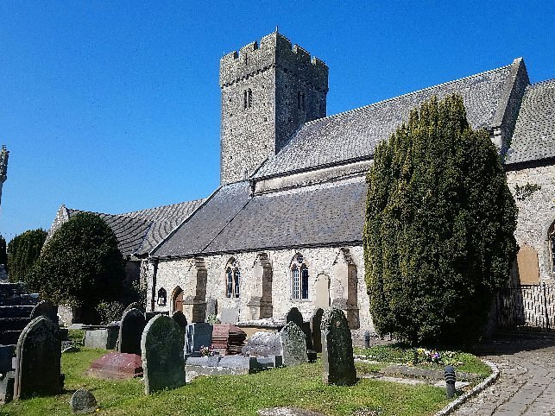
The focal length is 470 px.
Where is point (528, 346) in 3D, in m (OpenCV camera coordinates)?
(8.21, 4.53, 14.93)

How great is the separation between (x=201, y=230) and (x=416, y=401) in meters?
22.5

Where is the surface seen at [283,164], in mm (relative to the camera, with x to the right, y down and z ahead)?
(404, -2767, 30084)

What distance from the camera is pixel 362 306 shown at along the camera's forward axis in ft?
63.9

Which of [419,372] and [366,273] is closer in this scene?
[419,372]

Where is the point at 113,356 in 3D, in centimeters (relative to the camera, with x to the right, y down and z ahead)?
(-395, 358, 1180)

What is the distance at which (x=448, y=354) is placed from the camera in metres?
12.7

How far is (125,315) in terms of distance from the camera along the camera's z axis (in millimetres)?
14597

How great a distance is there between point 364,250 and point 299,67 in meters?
24.7

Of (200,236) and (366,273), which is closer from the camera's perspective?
(366,273)

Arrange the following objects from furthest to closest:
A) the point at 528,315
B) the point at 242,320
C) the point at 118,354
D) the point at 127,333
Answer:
1. the point at 242,320
2. the point at 528,315
3. the point at 127,333
4. the point at 118,354

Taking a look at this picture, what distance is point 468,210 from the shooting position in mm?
14166

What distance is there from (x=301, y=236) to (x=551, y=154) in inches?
447

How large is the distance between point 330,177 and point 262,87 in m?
13.1

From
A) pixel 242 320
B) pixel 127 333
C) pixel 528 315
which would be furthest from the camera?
pixel 242 320

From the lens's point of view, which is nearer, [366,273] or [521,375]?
[521,375]

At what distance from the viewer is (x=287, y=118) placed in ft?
118

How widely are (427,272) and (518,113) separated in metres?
13.1

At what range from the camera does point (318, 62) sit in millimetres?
39007

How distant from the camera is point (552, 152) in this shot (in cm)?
1888

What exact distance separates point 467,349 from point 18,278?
36342 mm

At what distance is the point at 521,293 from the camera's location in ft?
59.6

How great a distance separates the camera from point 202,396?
8.73 m
